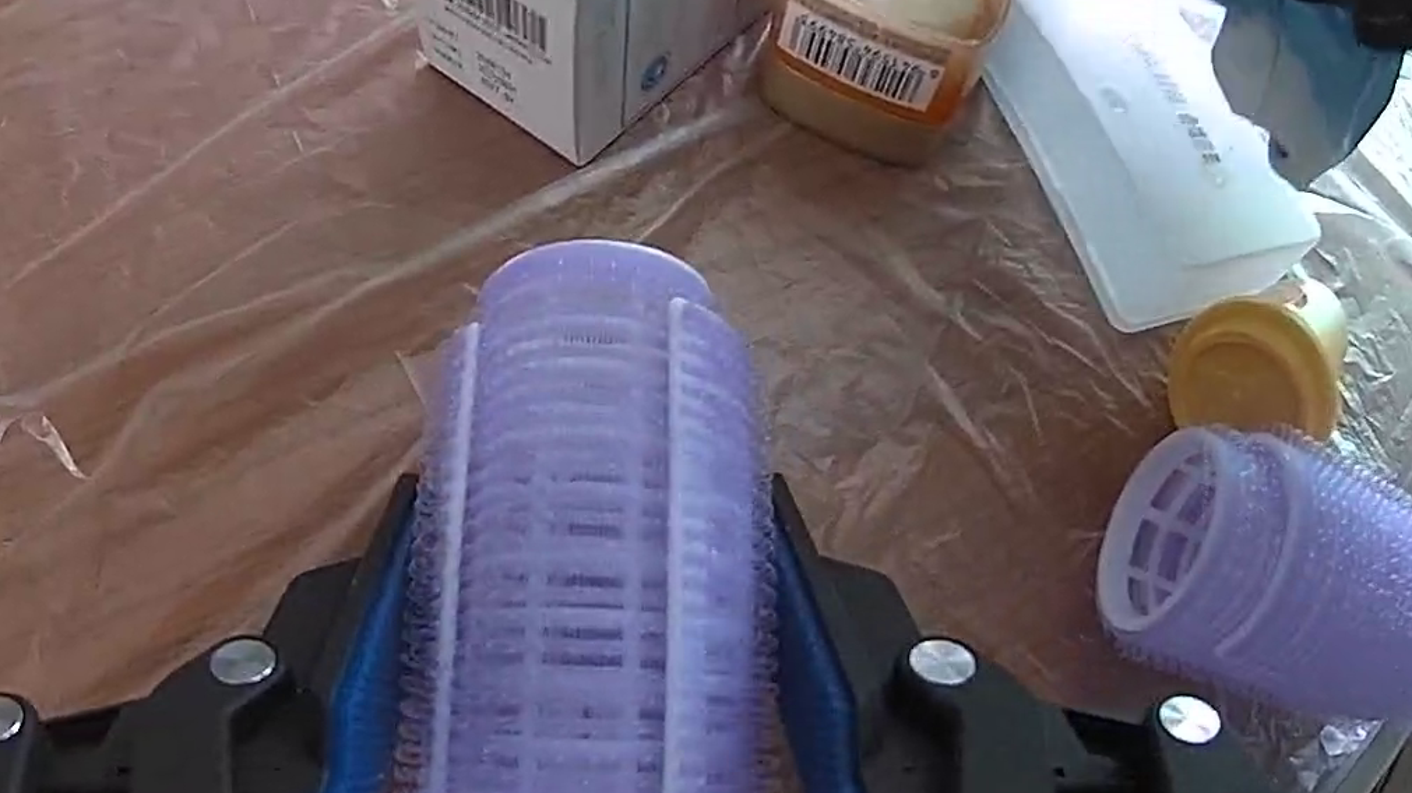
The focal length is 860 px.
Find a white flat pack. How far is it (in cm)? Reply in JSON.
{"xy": [1148, 140], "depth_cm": 14.0}
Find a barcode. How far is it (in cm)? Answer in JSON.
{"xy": [863, 57], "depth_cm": 14.7}
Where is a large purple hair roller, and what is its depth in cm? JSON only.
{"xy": [592, 547], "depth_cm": 8.7}
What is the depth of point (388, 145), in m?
0.164
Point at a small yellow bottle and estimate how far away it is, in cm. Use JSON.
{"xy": [1257, 359], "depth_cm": 11.5}
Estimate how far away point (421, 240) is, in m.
0.153
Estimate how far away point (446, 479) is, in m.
0.095
